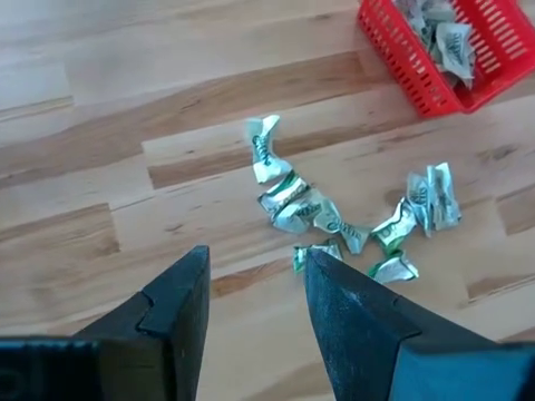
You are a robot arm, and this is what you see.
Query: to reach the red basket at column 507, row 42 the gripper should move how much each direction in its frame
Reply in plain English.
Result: The fingertips need to go 25.7 centimetres right, 8.4 centimetres up and 28.1 centimetres forward.
